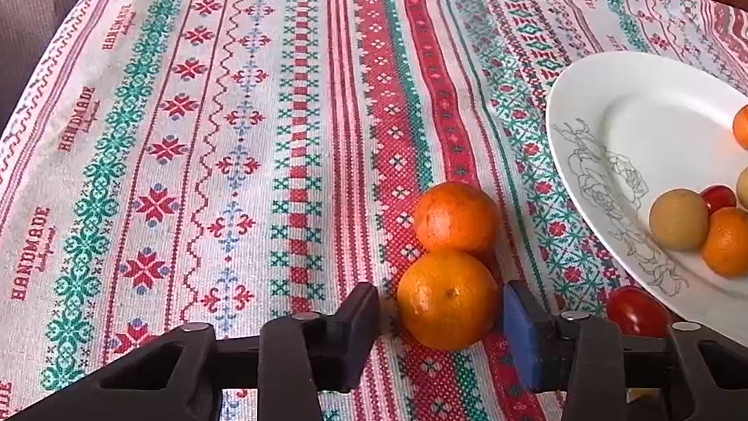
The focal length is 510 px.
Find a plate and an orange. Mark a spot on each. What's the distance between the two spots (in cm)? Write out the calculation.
Plate: at (635, 126), depth: about 26.7 cm
Orange: at (449, 299), depth: about 15.4 cm
Difference across the image: about 12.1 cm
Depth difference = 26.7 - 15.4 = 11.3 cm
Total distance = sqrt(difference across the image^2 + depth difference^2) = sqrt(12.1^2 + 11.3^2) = 16.6 cm
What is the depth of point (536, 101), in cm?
26.4
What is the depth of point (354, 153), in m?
0.210
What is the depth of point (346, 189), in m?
0.199
